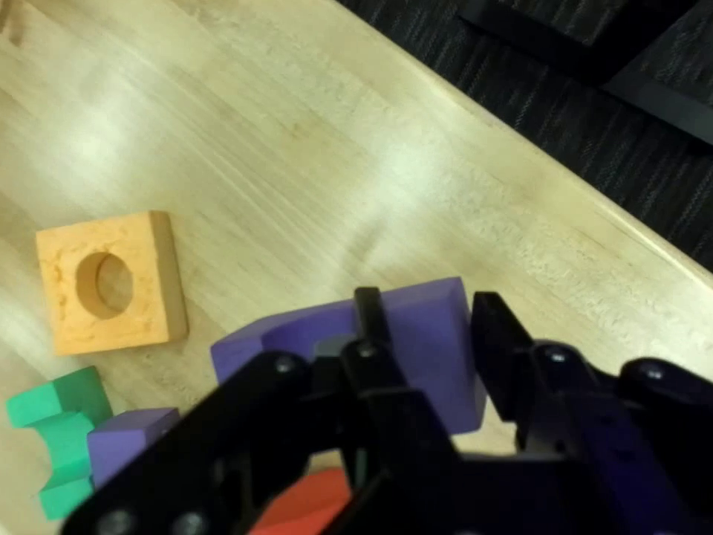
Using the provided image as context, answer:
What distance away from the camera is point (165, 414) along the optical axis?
312mm

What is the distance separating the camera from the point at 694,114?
1.124 m

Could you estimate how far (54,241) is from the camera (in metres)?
0.308

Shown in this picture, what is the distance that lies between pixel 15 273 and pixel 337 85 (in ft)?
0.772

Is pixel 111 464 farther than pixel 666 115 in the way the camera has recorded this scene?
No

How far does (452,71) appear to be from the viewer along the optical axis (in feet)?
4.090

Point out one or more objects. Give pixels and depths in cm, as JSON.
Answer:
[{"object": "purple block", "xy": [428, 349], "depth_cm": 15.3}]

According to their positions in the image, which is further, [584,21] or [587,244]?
[584,21]

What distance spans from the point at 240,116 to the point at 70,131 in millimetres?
111

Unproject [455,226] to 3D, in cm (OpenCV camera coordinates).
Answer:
(5.2, -2.2, 28.8)

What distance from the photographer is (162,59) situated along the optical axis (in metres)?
0.311

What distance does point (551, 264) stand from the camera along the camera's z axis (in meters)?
0.281

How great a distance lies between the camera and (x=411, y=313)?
15.4cm

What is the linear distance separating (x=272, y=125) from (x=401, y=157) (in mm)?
75

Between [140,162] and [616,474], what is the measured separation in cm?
30.3

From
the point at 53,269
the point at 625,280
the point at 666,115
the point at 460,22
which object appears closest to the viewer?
the point at 625,280

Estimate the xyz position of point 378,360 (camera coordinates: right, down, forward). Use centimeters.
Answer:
(0.5, 2.1, 12.2)

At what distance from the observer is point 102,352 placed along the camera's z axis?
331mm
